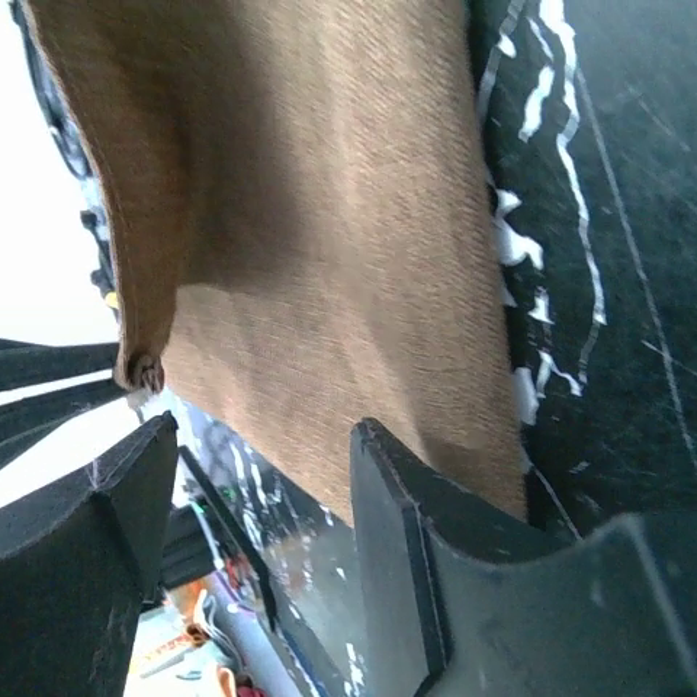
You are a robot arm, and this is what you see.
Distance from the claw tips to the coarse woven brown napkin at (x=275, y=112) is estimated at 0.086 metres.
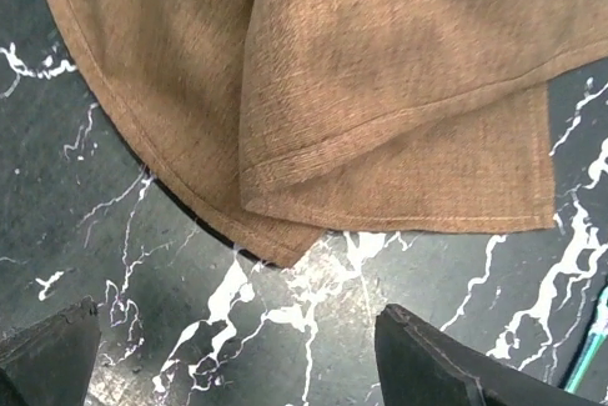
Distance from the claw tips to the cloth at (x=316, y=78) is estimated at 0.082 metres.
